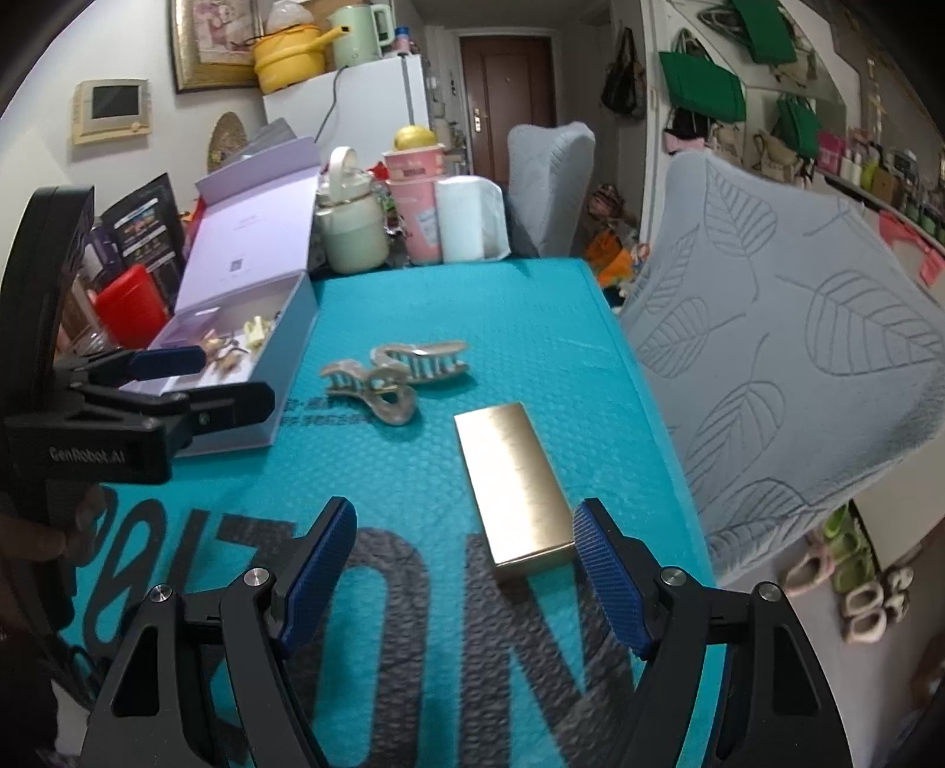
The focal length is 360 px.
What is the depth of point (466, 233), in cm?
44.9
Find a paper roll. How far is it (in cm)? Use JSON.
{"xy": [471, 211], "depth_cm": 42.5}
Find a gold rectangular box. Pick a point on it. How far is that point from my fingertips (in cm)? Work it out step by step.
Where the fingertips would meet: at (468, 503), depth: about 12.9 cm
Gold rectangular box: at (526, 516), depth: about 17.3 cm
Ahead = object depth - fingertip depth = 17.3 - 12.9 = 4.4 cm
Right of the fingertips: about 2.9 cm
Down from the fingertips: about 1.9 cm
Straight-line distance = sqrt(ahead^2 + right^2 + down^2) = sqrt(4.4^2 + 2.9^2 + 1.9^2) = 5.6 cm
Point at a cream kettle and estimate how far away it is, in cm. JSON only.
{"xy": [349, 214], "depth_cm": 43.6}
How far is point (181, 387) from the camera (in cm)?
34.6
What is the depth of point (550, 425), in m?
0.260
